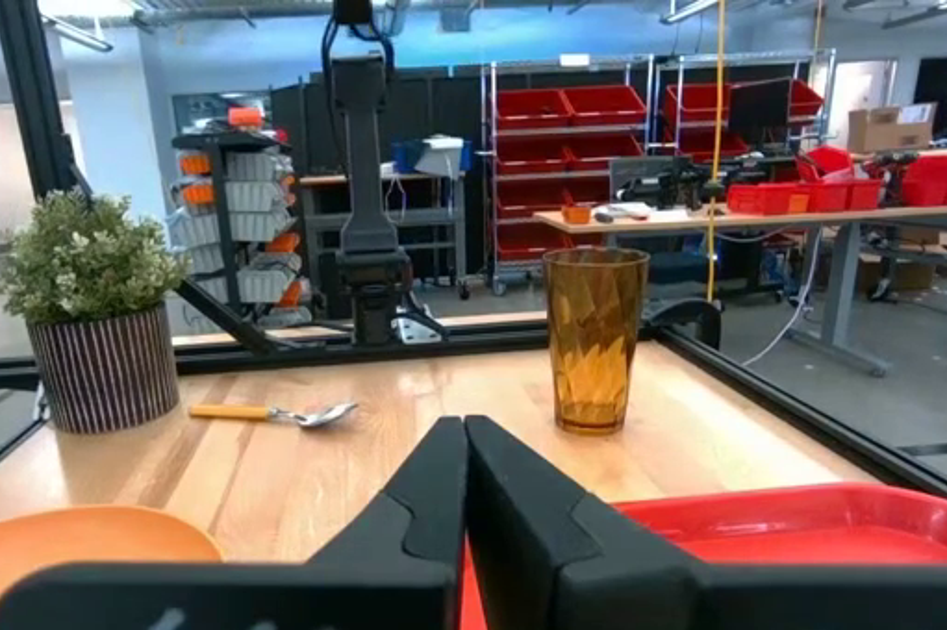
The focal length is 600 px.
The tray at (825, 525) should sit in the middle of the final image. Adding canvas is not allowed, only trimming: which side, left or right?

Left.

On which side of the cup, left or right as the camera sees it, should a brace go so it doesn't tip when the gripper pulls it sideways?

Left.

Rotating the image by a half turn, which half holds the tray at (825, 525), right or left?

Left.

